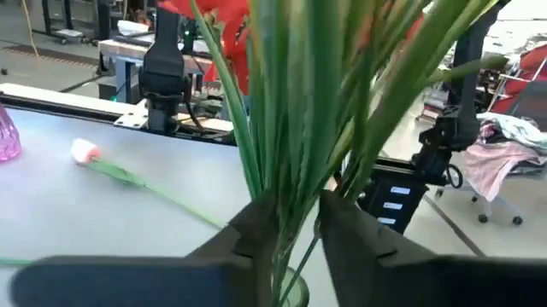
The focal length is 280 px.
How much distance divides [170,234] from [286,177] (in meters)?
0.27

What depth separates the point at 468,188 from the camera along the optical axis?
2848 millimetres

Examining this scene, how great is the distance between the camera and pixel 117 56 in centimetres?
152.7

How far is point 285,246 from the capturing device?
0.12 metres

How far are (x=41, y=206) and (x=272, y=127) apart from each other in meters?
0.37

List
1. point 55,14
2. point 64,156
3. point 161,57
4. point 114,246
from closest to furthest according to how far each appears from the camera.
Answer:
point 114,246 < point 64,156 < point 161,57 < point 55,14

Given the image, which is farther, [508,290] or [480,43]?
[480,43]

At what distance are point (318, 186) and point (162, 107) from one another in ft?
1.60

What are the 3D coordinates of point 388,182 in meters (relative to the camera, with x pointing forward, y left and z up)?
(0.631, -0.258, -0.061)

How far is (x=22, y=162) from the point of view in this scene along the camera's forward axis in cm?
39.6

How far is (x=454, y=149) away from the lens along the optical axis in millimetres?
619

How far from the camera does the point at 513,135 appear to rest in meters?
2.26

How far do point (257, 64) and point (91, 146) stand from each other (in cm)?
44.9

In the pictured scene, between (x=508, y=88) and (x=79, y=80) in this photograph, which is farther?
(x=508, y=88)

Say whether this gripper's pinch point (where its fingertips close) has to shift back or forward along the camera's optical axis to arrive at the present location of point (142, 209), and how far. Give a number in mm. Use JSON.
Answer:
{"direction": "forward", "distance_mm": 252}

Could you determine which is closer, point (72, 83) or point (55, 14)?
point (72, 83)

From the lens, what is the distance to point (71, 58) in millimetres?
4401

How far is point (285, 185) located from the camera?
0.11 metres

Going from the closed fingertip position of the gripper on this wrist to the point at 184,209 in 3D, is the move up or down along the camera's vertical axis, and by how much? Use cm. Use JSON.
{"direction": "down", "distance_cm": 5.4}

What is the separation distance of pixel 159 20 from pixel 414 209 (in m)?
0.67

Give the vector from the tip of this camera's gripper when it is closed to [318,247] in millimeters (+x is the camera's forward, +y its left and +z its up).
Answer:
(256, -47, -102)

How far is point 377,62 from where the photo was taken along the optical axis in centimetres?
9.6

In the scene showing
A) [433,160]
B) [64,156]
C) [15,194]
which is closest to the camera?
[15,194]

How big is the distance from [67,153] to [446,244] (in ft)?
7.93

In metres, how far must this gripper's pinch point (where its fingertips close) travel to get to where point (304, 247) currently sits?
0.27

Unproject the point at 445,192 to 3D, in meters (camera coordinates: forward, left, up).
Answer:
(2.858, -1.772, -0.378)

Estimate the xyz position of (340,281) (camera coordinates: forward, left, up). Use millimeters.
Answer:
(81, -19, -37)
